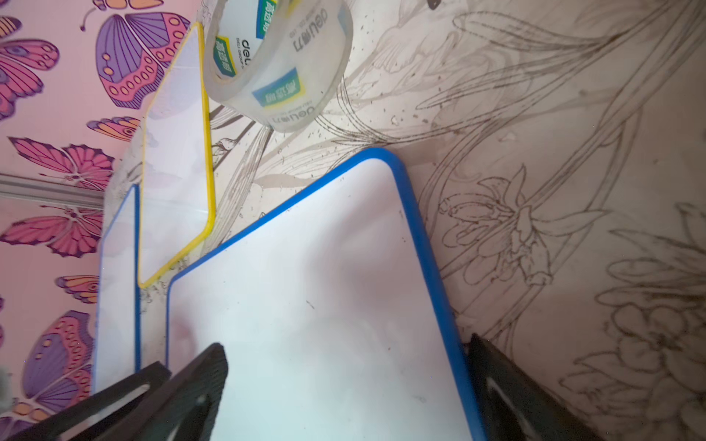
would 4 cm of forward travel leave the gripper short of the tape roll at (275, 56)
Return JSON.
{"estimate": true}
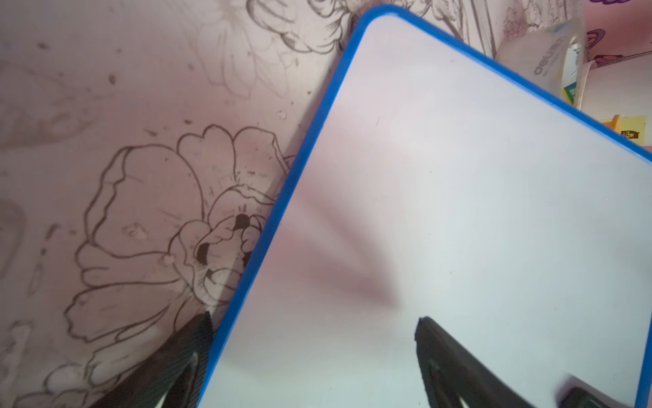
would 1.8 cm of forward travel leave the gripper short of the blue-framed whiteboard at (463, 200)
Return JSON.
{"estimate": true}
